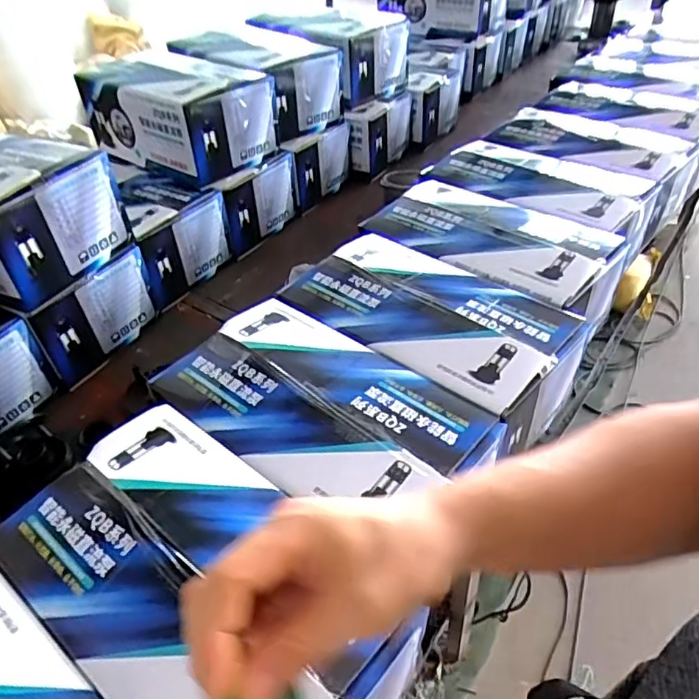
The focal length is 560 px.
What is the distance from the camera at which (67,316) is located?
92.0 centimetres

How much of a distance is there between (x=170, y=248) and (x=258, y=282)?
0.684 feet

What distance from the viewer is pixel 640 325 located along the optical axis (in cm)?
216.3

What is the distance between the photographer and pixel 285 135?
125.4 cm

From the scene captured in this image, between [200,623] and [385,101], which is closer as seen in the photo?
[200,623]

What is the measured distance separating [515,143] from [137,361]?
3.034 feet

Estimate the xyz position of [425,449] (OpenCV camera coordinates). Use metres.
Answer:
(0.085, 0.111, 0.628)

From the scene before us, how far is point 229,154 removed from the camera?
3.672 feet

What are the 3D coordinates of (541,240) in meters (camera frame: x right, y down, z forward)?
(0.318, -0.179, 0.928)

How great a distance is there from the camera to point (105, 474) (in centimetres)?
61.4

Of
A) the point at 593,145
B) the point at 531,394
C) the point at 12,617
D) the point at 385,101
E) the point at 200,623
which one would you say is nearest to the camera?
the point at 200,623

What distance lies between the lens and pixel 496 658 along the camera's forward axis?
4.253 feet

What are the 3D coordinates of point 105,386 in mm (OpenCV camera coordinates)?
(-423, 64, 975)

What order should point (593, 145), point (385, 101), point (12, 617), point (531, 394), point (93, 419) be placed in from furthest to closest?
point (385, 101) > point (593, 145) > point (93, 419) > point (531, 394) > point (12, 617)

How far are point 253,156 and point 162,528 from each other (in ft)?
2.732

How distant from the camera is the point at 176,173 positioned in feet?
3.737

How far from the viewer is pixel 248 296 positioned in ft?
3.755

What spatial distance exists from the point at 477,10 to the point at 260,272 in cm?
107.2

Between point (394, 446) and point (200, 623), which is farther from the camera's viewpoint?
point (394, 446)

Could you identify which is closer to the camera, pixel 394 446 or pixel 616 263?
pixel 394 446

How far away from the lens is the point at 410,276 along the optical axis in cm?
86.0

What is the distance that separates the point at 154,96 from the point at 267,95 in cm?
21.3

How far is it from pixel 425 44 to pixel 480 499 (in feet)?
5.602
